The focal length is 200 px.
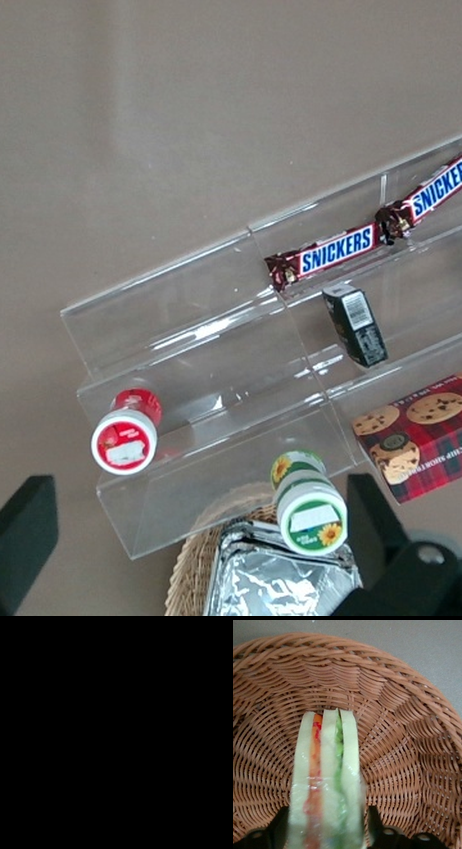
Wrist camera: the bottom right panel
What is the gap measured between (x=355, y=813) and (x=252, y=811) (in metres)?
0.129

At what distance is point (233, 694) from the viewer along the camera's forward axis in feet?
0.575

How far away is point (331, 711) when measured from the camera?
18.0 centimetres

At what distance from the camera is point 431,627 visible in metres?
0.186

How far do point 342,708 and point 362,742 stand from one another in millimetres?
40

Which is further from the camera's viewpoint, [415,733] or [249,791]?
[249,791]

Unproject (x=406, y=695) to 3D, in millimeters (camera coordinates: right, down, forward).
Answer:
(48, -32, 162)

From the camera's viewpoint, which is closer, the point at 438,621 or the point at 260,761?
the point at 438,621

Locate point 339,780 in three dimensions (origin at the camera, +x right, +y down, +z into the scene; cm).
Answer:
(-0.5, 3.4, 15.0)

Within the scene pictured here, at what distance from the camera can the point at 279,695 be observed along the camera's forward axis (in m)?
0.191

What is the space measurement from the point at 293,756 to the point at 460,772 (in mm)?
157

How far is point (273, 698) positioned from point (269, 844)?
0.414ft

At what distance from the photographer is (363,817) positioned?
0.152 m

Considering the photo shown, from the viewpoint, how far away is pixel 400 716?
0.185 m

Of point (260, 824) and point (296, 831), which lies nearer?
point (296, 831)

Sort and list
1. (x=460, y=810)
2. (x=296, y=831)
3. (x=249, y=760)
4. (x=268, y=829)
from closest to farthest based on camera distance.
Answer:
(x=268, y=829) → (x=296, y=831) → (x=460, y=810) → (x=249, y=760)

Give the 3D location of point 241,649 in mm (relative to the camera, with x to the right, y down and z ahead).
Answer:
(-76, -61, 148)

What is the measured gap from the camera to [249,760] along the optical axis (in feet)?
0.687

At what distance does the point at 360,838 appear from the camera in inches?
5.70

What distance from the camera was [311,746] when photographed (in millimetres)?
155

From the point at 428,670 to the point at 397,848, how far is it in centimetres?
16.3

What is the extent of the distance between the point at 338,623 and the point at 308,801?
6.22 inches

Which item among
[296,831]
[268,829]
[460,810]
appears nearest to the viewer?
[268,829]
